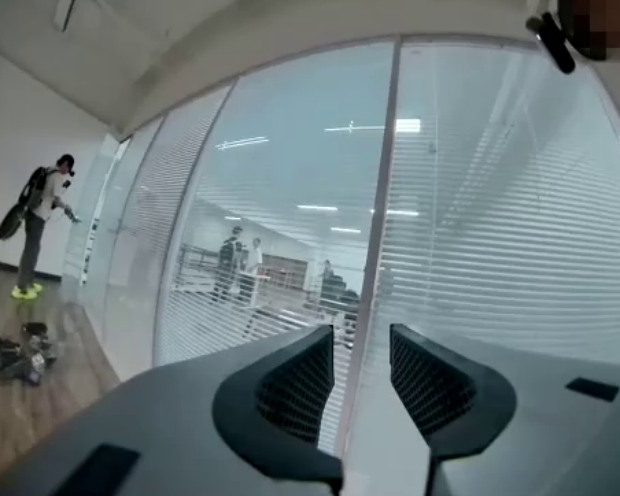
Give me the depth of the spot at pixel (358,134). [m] Its depth is about 0.634m.
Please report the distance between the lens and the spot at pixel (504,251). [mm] About 397mm.
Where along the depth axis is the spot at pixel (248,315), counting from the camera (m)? About 0.705m.
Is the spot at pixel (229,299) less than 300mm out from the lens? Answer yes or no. no
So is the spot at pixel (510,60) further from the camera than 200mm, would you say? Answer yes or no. yes
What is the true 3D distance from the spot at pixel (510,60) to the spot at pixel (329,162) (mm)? I'd say 916mm.
